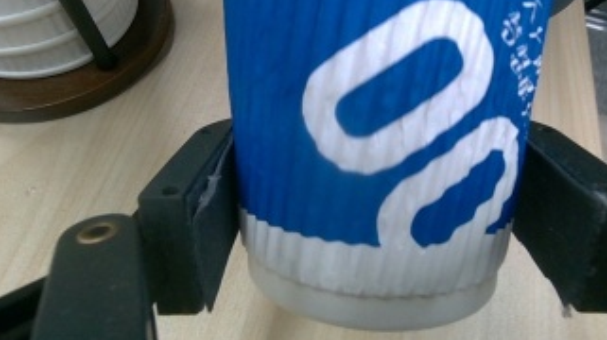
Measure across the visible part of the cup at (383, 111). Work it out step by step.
Physical size: about 4.9 cm
Edge pixels: (233, 111), (530, 111)
Size in pixels = 530 - 233 = 297 px
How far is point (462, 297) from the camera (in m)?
0.072
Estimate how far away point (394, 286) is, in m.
0.068
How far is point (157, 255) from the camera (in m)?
0.066
